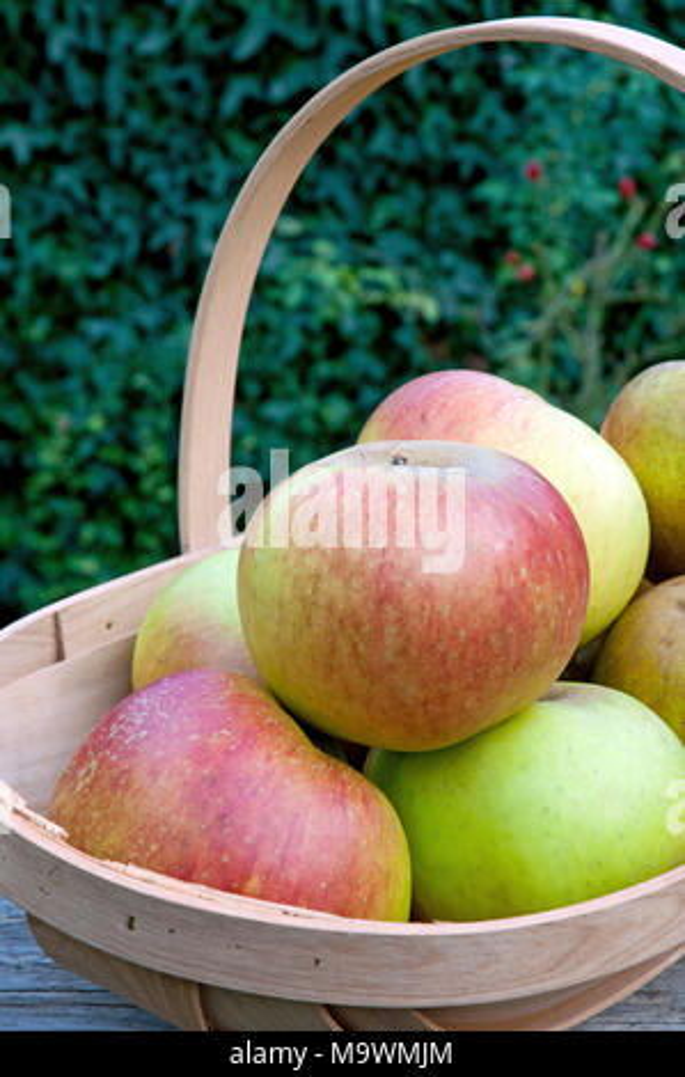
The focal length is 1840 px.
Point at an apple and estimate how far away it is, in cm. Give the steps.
Location: (234, 803)
Opposite edges: (83, 743), (408, 867)
Apparent size = √((408 - 83)² + (867 - 743)²) = 348 px
Real size ≈ 8.6 cm
Distance from the camera = focal length · real size / apparent size = 1840 · 8.6 / 348 = 45.5 cm
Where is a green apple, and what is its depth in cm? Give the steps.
Location: (544, 452)
Opposite edges: (424, 376), (644, 555)
Apparent size = √((644 - 424)² + (555 - 376)²) = 284 px
Real size ≈ 8.3 cm
Distance from the camera = focal length · real size / apparent size = 1840 · 8.3 / 284 = 53.8 cm
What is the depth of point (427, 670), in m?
0.458
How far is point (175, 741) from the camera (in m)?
0.461
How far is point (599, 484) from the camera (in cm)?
53.5
